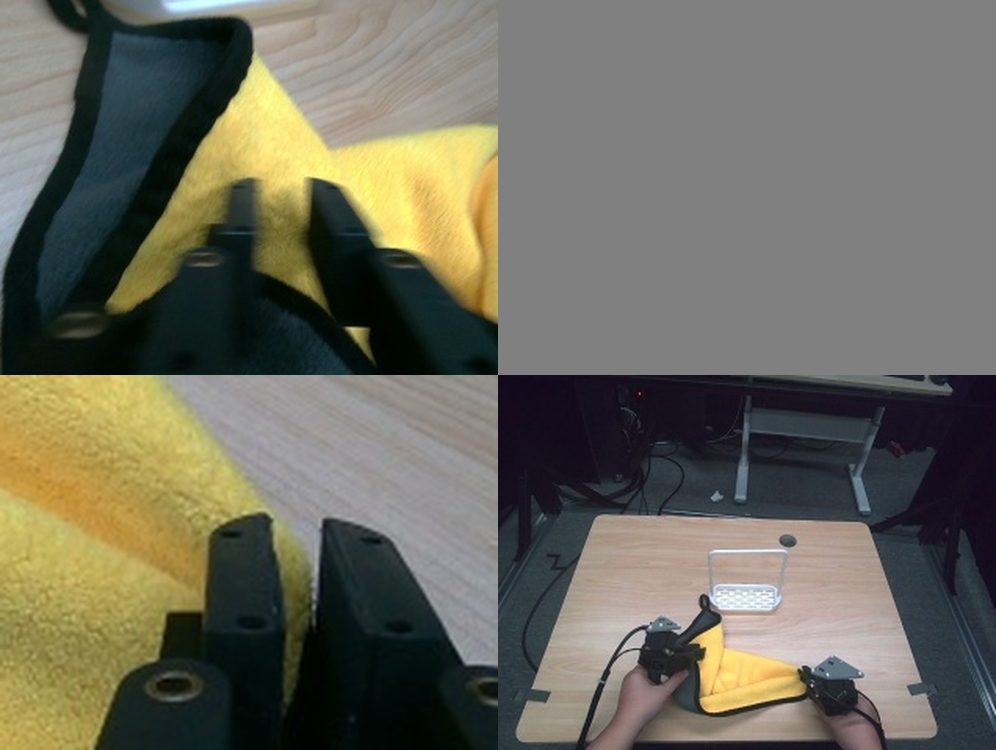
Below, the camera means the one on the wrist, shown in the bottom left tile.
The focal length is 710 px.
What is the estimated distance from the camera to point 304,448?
0.142 m

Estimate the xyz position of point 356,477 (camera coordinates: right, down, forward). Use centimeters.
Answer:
(2.1, -1.7, 14.0)

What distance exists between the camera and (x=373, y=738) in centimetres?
7.8

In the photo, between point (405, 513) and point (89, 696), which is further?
point (405, 513)

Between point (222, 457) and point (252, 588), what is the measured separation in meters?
0.034

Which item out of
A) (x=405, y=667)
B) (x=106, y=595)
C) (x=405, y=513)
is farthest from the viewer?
(x=405, y=513)

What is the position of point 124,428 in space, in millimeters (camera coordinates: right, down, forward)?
(-18, -20, 105)

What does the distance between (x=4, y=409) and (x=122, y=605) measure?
0.119 ft

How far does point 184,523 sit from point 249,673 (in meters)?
0.036

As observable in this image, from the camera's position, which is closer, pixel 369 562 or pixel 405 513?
pixel 369 562

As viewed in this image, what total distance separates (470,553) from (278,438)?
0.043 meters

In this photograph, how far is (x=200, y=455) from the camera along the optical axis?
10.7 centimetres

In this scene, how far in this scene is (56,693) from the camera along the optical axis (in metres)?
0.094

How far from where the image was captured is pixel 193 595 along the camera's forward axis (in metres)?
0.101

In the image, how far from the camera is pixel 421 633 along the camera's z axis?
0.075m

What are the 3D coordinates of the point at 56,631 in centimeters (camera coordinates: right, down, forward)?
(-2.6, 0.9, 9.4)

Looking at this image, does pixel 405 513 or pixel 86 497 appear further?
pixel 405 513

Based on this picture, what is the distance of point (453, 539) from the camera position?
0.135 meters

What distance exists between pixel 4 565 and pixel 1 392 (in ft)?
0.095

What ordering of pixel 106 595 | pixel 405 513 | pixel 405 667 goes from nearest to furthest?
pixel 405 667 → pixel 106 595 → pixel 405 513

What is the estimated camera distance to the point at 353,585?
0.085m

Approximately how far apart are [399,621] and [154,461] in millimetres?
46

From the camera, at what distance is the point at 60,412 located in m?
0.105
